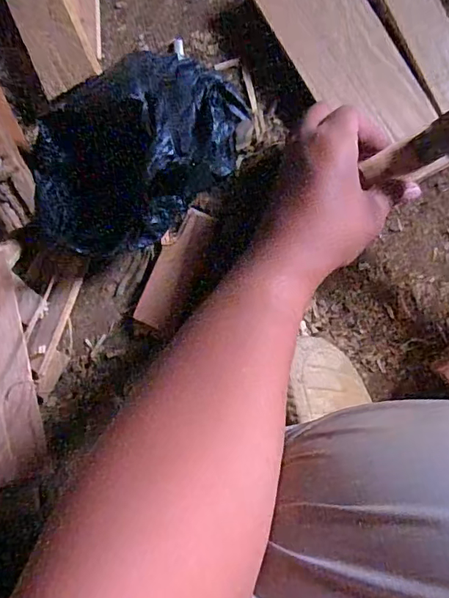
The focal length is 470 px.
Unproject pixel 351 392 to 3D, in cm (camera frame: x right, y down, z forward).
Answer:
(9.0, 6.6, 33.5)

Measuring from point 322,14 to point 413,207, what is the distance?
0.573 feet

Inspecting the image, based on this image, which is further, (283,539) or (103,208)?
(103,208)

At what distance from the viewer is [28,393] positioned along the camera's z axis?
0.408 m

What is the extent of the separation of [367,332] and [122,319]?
8.35 inches

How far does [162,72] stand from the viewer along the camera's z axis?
1.307 feet

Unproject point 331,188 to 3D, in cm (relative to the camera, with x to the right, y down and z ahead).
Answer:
(7.3, -7.5, 32.2)

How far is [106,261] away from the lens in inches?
16.39

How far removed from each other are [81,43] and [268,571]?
0.412 metres

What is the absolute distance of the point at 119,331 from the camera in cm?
42.4

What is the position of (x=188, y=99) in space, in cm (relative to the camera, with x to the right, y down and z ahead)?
(-3.0, -16.7, 39.4)

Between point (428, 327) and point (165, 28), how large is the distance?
1.142ft

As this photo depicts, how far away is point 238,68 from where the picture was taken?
16.52 inches

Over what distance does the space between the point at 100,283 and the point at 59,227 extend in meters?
0.058

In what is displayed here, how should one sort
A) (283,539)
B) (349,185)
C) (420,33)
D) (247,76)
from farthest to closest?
(247,76) → (420,33) → (349,185) → (283,539)

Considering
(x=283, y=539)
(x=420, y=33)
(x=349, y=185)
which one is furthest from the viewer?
(x=420, y=33)

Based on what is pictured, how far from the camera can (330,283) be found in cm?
39.8

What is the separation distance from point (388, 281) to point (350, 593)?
262 mm

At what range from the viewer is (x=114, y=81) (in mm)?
395

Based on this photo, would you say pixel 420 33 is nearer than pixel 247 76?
Yes

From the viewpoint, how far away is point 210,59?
42.1 centimetres

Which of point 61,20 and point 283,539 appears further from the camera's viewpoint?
point 61,20

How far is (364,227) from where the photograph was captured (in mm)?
335
